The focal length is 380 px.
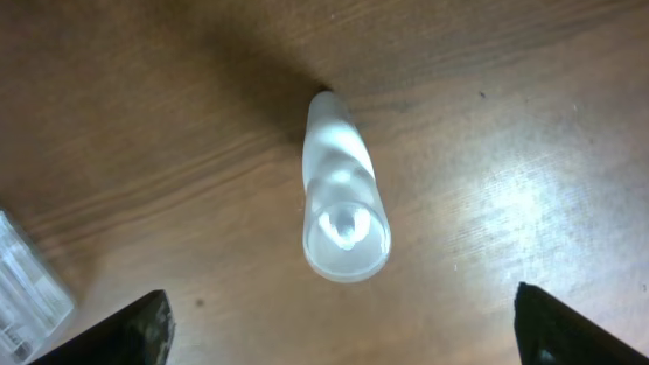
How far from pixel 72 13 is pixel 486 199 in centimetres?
30.1

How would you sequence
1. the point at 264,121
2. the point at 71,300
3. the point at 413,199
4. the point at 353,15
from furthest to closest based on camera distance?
the point at 71,300 > the point at 413,199 > the point at 264,121 > the point at 353,15

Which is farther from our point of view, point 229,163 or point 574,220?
point 574,220

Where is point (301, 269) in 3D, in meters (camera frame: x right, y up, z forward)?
(-0.018, -0.068, 0.298)

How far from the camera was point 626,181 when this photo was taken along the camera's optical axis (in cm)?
27.5

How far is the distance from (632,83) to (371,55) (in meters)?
0.177

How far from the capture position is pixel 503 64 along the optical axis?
9.49 inches

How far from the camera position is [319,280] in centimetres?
30.2

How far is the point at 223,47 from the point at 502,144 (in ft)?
0.650

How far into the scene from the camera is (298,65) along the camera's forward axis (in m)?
0.240

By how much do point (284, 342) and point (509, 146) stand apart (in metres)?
0.238

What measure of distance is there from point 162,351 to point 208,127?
0.183m

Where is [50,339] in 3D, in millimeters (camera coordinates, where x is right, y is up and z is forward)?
(-200, -115, 279)

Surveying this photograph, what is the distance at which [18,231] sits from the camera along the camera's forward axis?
27.5 cm

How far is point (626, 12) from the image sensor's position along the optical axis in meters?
0.230

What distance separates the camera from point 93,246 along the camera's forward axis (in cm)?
28.9

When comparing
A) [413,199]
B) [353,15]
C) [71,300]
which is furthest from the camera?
[71,300]

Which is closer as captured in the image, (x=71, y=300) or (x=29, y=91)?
(x=29, y=91)

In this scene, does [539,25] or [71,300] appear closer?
[539,25]

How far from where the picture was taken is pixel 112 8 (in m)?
0.226

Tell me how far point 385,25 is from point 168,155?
16.8cm

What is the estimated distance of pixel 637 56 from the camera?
0.240 meters

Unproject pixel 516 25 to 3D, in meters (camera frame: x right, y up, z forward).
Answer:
(0.121, 0.099, 0.232)
